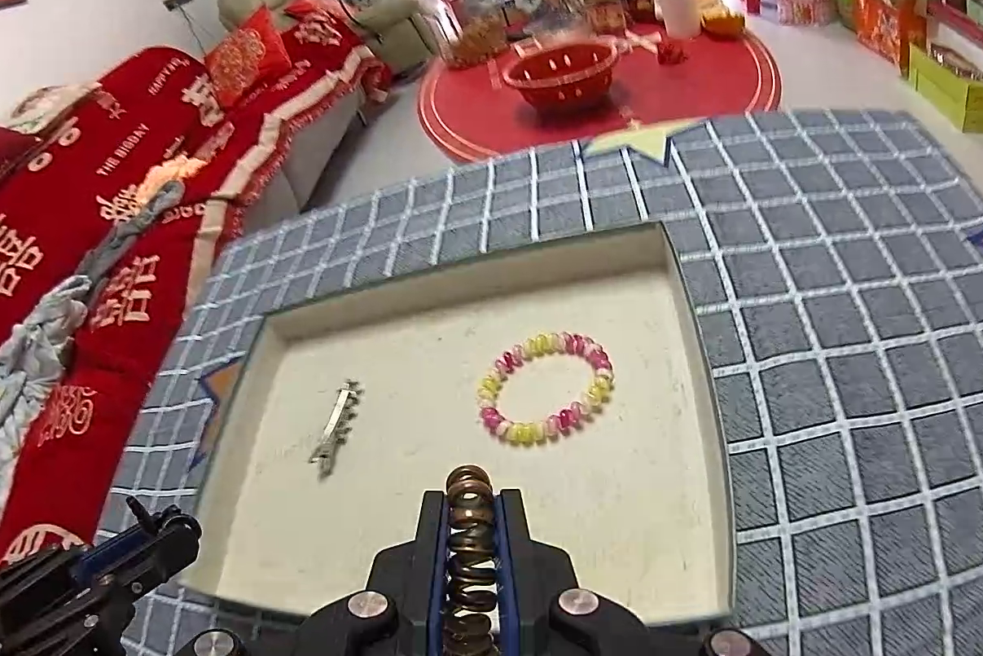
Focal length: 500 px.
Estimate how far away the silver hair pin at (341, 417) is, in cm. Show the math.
True span ~ 6.1 cm
Endpoints: (319, 469), (357, 381)
Span in pixels = sqrt((357 - 319)**2 + (469 - 381)**2) = 96 px
Distance = focal length * true span / span in pixels = 500 * 6.1 / 96 = 31.8 cm
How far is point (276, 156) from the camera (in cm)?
129.7
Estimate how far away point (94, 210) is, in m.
1.226
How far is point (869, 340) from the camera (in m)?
0.203
